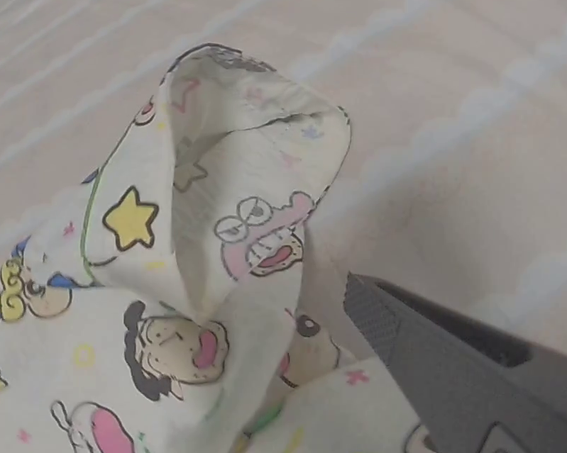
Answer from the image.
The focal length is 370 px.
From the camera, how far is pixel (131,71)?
Roughly 23.7 cm from the viewpoint.
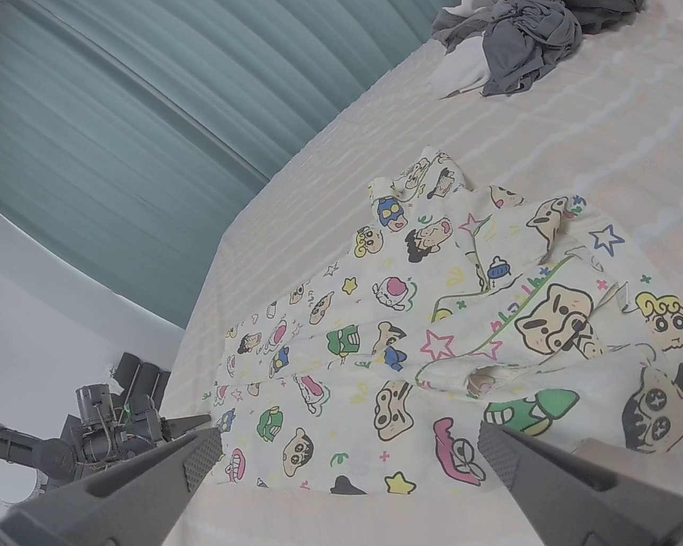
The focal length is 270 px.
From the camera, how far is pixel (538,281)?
Roughly 16.9 cm from the viewpoint.
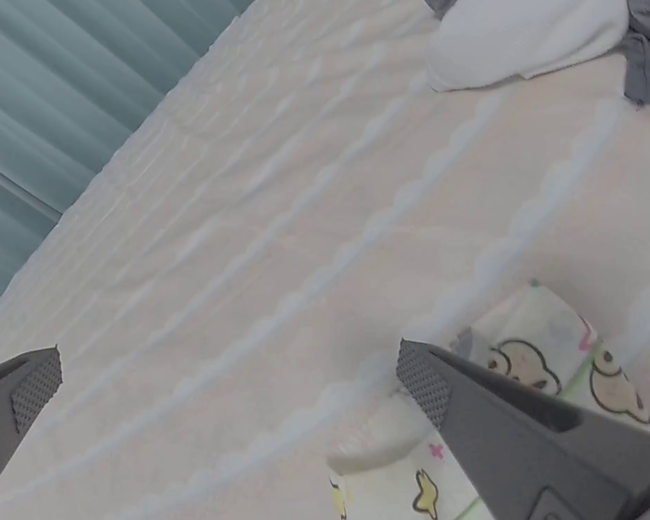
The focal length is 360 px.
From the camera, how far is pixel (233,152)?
Roughly 42.7 cm from the viewpoint.
